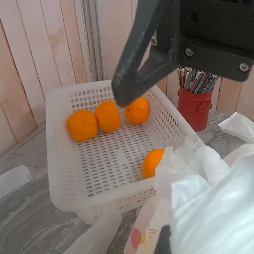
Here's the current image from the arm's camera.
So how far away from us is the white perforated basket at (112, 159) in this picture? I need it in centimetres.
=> 53.7 cm
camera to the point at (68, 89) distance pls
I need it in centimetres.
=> 59.0 cm
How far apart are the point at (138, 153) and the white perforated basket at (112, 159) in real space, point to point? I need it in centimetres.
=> 6.0 cm
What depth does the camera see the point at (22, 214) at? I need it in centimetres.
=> 46.9 cm
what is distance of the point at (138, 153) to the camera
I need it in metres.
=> 0.547 m
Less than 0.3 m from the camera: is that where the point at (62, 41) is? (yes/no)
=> no
